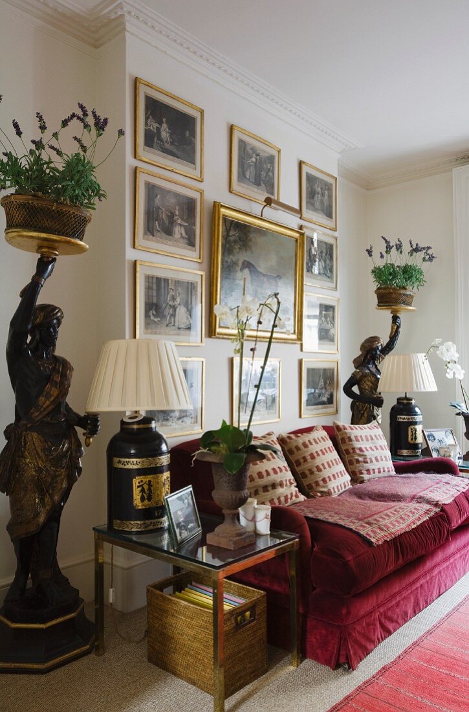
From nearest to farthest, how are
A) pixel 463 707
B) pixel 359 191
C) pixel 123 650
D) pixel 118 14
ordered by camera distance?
1. pixel 463 707
2. pixel 123 650
3. pixel 118 14
4. pixel 359 191

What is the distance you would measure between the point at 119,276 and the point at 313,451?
1.63 metres

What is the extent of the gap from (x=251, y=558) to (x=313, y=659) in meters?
0.69

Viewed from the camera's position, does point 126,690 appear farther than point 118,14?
No

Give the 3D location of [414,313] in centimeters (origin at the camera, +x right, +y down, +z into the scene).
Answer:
(178, -42, 559)

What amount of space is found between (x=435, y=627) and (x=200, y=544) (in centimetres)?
141

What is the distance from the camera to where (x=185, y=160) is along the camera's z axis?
354 centimetres

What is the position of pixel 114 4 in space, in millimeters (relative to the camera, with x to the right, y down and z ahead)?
(-658, -1930, 3107)

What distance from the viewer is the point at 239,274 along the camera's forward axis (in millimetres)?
3893

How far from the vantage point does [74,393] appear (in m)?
3.20

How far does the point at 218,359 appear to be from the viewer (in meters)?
3.75

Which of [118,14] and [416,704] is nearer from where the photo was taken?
[416,704]

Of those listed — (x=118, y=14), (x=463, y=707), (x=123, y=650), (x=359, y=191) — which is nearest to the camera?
(x=463, y=707)

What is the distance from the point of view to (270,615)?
8.93ft

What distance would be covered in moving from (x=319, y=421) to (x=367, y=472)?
809 mm

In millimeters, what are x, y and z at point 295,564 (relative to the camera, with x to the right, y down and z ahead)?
(273, 937, 2537)

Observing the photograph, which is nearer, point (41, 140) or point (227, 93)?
point (41, 140)

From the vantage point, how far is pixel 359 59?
371 centimetres

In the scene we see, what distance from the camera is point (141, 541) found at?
2.45 meters

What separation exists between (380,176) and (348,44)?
2377 mm

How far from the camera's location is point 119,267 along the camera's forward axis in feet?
10.5

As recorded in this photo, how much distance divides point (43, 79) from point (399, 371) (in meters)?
3.22

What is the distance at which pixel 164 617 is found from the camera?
250cm
